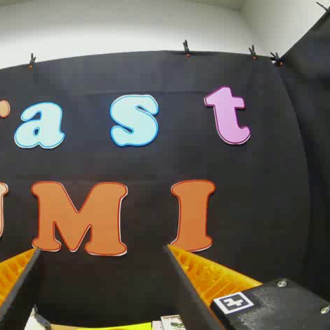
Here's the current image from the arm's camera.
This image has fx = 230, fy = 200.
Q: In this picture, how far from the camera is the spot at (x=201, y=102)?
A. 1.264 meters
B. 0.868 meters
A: B. 0.868 meters
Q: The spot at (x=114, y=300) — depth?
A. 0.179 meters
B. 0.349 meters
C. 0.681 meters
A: C. 0.681 meters
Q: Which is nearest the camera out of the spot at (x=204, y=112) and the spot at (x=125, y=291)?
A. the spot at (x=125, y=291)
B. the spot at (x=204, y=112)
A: A. the spot at (x=125, y=291)
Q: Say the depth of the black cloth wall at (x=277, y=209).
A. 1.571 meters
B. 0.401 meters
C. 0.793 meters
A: C. 0.793 meters
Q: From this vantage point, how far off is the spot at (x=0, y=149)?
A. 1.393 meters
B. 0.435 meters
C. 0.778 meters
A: C. 0.778 meters
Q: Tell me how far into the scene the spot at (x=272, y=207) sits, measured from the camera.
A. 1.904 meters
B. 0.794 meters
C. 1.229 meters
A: B. 0.794 meters
